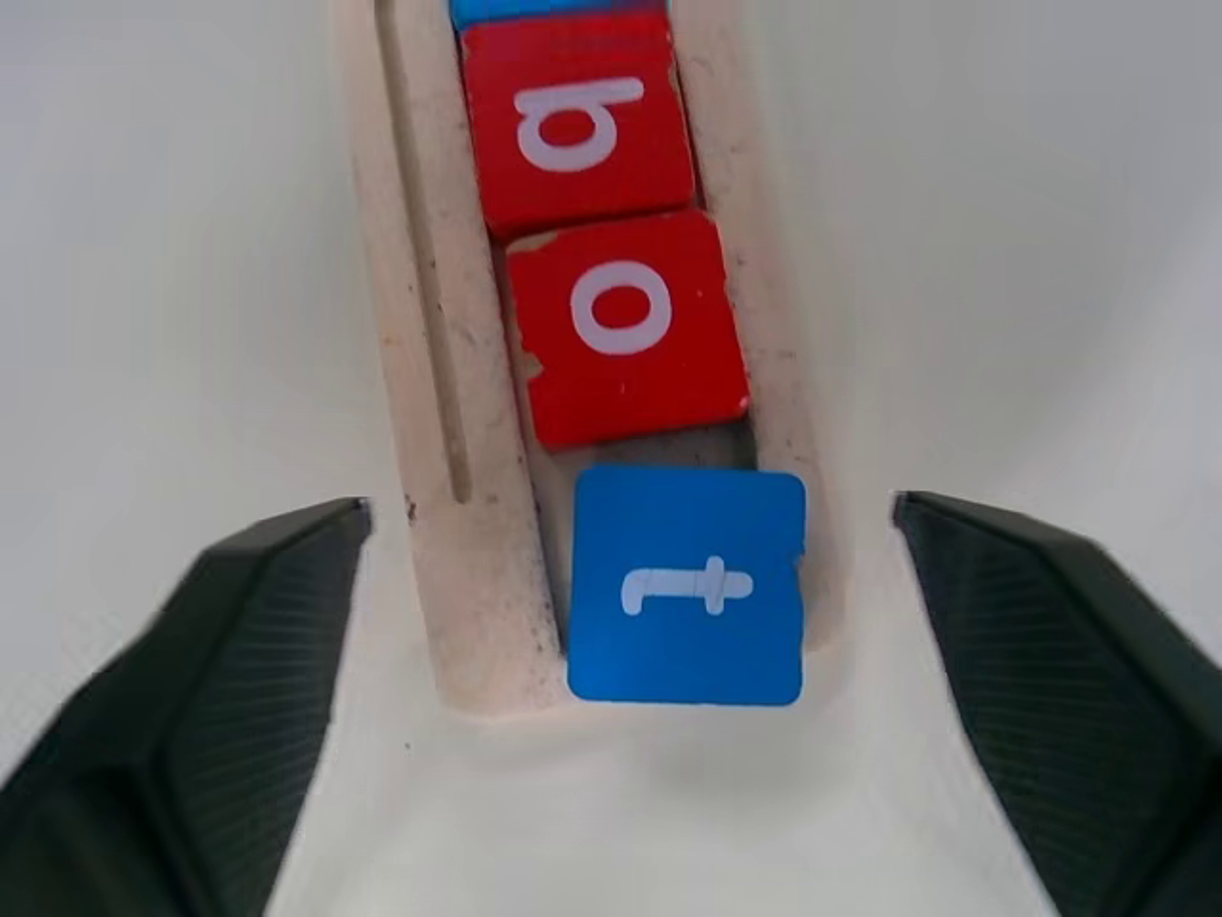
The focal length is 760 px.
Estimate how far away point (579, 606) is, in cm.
9.8
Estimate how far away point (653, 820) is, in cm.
11.2
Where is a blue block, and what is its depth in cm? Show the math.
Location: (684, 616)
Edge pixels: (683, 701), (692, 470)
Apparent size = sqrt((692 - 683)**2 + (701 - 470)**2) = 231 px
True size ~ 3.0 cm
Distance = focal length * true size / apparent size = 760 * 3.0 / 231 = 9.9 cm
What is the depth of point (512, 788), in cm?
11.1
